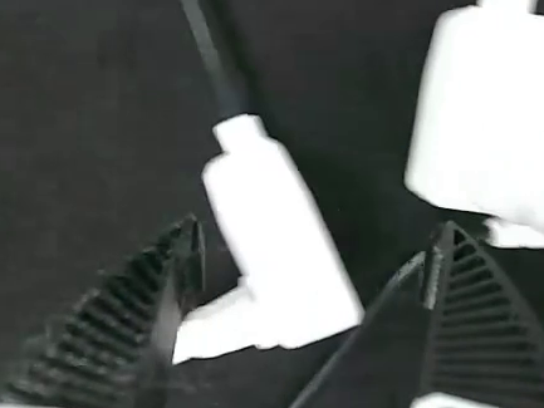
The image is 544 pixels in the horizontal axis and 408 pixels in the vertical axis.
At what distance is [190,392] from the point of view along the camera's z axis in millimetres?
167

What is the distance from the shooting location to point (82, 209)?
15.6 cm

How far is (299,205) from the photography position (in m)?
0.14

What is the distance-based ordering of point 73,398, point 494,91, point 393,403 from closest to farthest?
point 73,398 → point 494,91 → point 393,403

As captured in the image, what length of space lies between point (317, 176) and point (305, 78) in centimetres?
2.7

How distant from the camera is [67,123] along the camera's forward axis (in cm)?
15.1

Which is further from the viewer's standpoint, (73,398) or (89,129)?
(89,129)

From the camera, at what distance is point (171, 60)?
147mm

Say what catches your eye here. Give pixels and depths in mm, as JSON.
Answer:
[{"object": "white plug", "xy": [277, 234], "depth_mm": 143}]

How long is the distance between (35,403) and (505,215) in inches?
4.61

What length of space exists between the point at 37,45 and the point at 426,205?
4.50 inches

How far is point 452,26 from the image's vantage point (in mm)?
142

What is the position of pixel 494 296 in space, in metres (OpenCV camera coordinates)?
(0.040, 0.017, 0.106)

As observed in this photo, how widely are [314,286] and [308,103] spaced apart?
4.8cm

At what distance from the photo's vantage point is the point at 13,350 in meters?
0.16

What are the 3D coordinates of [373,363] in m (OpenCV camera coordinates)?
(0.029, 0.045, 0.167)

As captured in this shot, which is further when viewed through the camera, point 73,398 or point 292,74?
point 292,74

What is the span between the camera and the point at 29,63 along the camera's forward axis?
0.482ft
